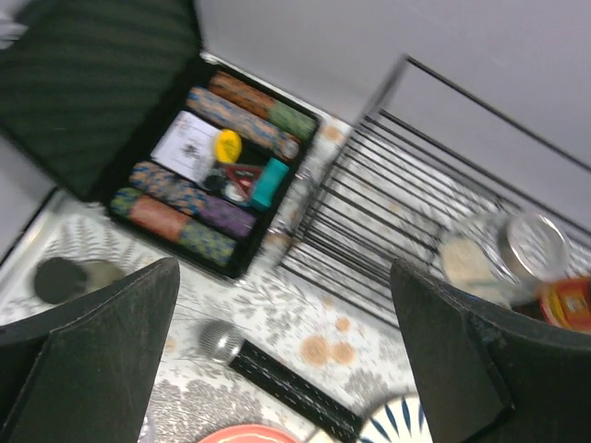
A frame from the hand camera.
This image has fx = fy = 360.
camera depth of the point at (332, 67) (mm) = 528
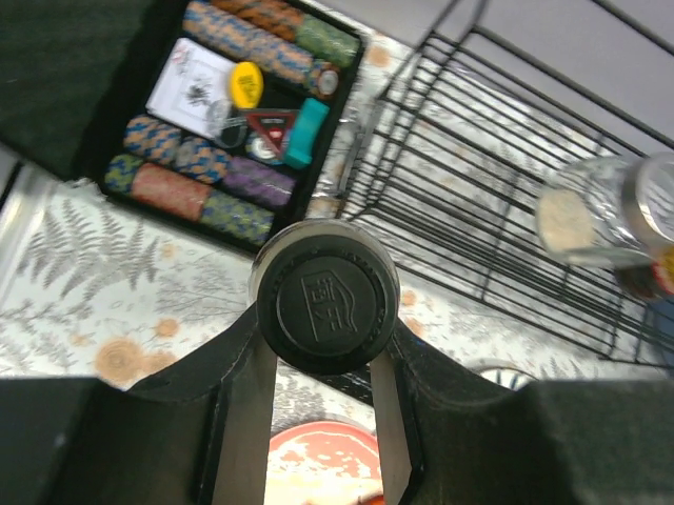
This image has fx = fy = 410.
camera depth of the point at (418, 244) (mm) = 509
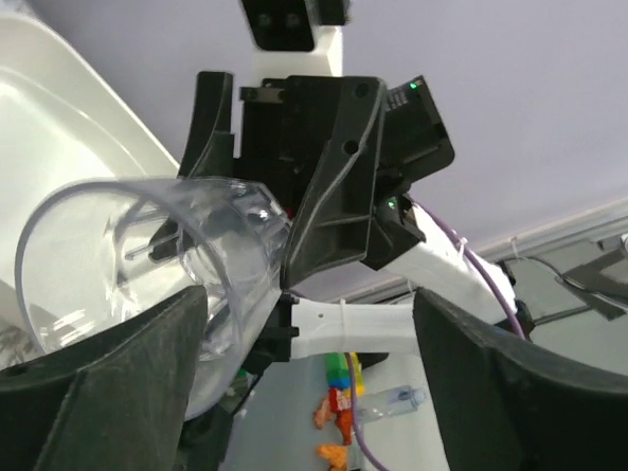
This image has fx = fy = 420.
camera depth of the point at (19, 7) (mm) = 521
